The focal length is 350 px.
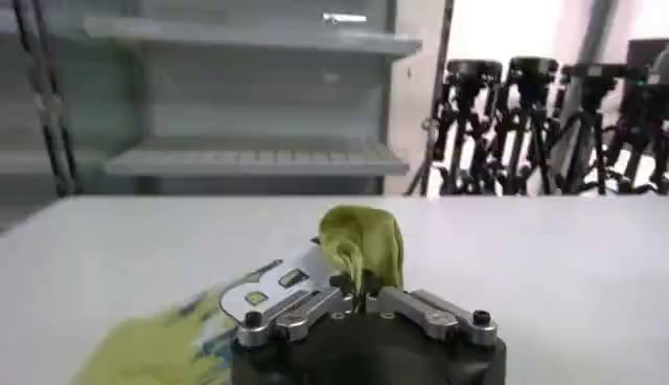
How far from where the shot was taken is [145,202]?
55.8 cm

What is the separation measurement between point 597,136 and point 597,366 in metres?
1.379

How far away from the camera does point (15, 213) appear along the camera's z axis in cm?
127.0

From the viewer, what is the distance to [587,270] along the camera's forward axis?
430mm

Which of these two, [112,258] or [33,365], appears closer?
[33,365]

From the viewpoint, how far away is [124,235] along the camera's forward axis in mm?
452

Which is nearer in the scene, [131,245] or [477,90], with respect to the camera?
[131,245]

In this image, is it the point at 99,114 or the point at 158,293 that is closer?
the point at 158,293

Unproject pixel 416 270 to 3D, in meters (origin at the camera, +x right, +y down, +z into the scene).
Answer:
(0.096, 0.087, 0.409)

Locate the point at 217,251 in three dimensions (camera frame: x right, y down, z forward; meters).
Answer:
(-0.146, 0.068, 0.427)

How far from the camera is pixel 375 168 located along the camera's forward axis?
1084 millimetres

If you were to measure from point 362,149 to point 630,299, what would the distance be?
37.05 inches

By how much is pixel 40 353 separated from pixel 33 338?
22 millimetres

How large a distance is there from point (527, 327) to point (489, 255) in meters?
0.136

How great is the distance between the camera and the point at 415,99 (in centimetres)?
140.7

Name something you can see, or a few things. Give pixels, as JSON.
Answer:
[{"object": "shirt", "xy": [361, 245]}]

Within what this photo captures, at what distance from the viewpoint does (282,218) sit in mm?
530

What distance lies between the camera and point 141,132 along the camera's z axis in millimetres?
1249
